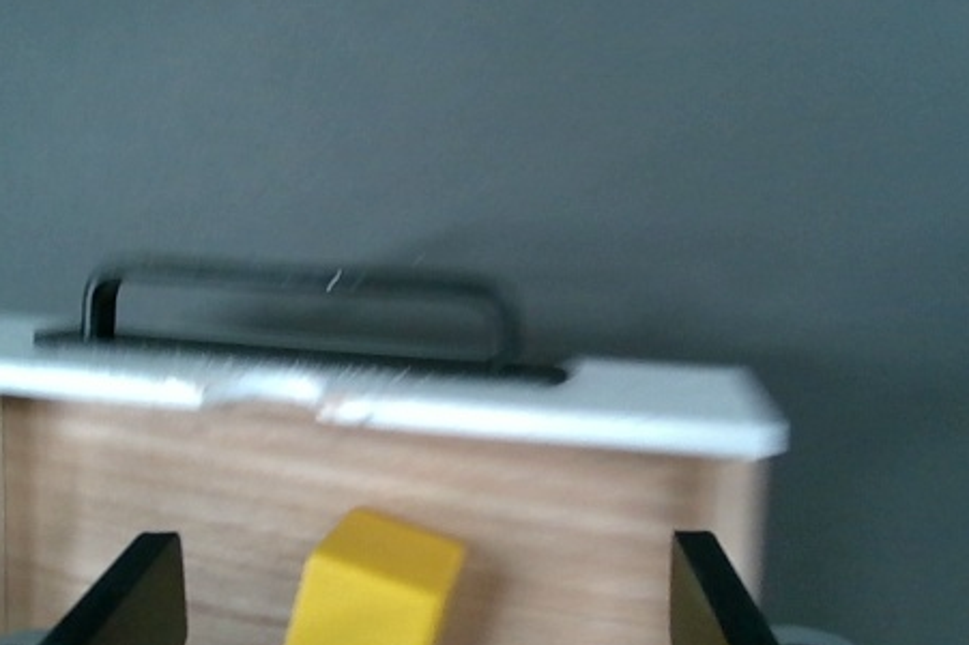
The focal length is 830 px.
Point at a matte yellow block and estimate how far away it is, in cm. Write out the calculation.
Position in the image: (381, 575)
Edge pixels: (300, 586), (436, 632)
Apparent size = √((436 - 300)² + (632 - 586)²) = 144 px
Real size ≈ 5.1 cm
Depth = focal length · real size / apparent size = 830 · 5.1 / 144 = 29.4 cm
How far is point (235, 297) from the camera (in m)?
0.445
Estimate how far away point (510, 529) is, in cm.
33.9
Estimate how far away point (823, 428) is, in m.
0.417
